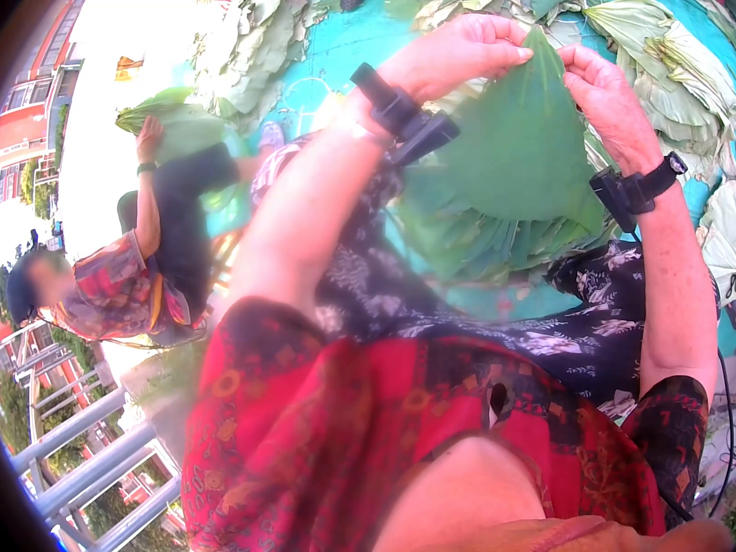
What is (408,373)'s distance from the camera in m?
0.222

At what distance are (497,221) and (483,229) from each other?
40mm

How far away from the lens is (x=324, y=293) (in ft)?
1.189

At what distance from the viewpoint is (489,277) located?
2.117 feet

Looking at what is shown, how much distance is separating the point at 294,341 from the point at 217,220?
1063 mm

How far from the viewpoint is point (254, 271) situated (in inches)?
9.88

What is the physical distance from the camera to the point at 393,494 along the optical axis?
13.0 centimetres

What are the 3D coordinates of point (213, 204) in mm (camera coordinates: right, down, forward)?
(-637, -287, 1009)

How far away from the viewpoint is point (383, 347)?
258mm

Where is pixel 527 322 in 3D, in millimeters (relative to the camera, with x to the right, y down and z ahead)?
(227, 67, 355)

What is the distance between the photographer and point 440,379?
0.694 feet

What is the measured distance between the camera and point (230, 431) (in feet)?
0.470

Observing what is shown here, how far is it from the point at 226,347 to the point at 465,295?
625 mm

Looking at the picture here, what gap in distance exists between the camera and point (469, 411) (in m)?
0.190

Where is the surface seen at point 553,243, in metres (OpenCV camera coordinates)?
(0.410, -0.073, 0.532)
